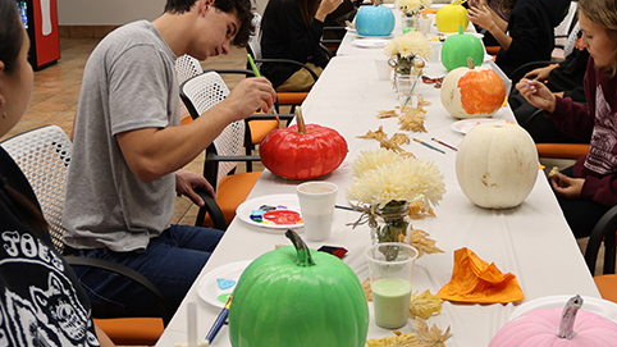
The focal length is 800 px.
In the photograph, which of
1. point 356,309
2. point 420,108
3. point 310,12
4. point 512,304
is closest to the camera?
point 356,309

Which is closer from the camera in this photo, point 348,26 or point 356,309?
point 356,309

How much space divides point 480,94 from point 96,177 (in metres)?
1.35

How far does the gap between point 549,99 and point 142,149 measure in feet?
4.76

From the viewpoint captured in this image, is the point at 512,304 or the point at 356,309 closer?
the point at 356,309

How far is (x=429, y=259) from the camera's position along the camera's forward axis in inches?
68.0

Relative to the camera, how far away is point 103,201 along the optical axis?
7.18 feet

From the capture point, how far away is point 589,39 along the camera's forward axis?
2.50 m

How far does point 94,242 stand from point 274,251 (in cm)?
101

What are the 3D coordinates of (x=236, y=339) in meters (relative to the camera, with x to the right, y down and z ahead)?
(-0.11, 0.25, 1.25)

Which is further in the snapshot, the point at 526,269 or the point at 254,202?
the point at 254,202

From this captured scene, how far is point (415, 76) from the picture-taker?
324cm

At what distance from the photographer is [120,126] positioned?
2.11m

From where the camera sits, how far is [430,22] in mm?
5077

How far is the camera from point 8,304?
1254mm

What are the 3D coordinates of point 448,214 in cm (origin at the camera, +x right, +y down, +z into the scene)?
(35, 10, 200)

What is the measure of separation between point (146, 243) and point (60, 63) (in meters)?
7.25

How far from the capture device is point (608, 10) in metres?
2.41

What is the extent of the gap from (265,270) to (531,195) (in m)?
1.10

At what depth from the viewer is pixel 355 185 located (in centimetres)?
162

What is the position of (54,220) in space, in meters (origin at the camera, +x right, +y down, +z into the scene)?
(-0.71, 0.13, 2.34)

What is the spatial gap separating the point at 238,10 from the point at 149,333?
948mm

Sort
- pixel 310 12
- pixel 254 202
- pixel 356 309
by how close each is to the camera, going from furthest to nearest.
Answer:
pixel 310 12 → pixel 254 202 → pixel 356 309
